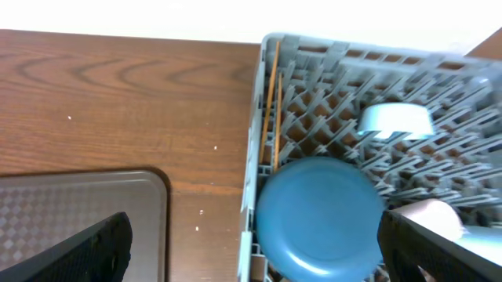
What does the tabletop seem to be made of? It seems to be made of wood.
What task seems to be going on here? The gripper seems to be putting dishes into a rack or taking them out.
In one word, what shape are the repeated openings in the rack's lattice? Diamond
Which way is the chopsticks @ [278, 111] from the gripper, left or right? right
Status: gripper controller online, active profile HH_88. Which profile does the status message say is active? Profile HH_88
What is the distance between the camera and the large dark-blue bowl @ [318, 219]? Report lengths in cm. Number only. 35.1
